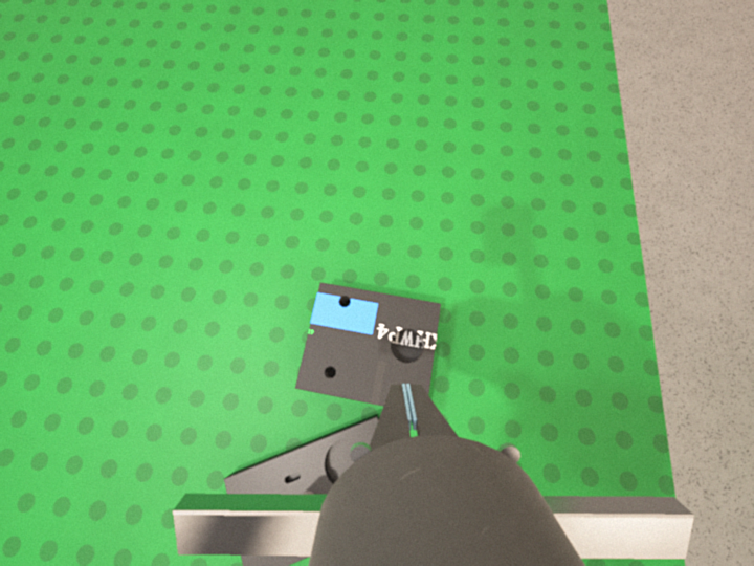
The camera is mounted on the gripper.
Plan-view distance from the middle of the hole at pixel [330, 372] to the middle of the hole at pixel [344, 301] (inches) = 2.2
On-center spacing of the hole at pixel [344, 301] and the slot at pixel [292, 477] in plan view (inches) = 5.4
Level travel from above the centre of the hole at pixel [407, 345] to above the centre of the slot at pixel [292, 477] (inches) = 5.1
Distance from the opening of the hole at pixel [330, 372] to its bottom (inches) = 0.6
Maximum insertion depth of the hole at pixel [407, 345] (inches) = 0.5
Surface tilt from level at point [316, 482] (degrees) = 0
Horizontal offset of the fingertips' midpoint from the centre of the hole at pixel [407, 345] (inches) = 1.0
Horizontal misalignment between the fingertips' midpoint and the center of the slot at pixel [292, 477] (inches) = 4.2
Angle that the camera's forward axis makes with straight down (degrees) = 15
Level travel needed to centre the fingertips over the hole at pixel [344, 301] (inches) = 2.9
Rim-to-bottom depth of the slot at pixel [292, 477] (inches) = 0.3
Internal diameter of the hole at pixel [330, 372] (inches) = 0.4
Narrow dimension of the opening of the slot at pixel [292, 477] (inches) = 0.2
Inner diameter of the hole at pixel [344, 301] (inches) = 0.4
